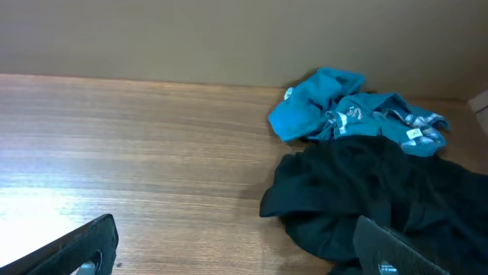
Distance from the claw tips to the black garment near (353, 178) is estimated at 10.9 inches.
Distance from the claw tips to the blue garment near (325, 111) is estimated at 16.5 inches.
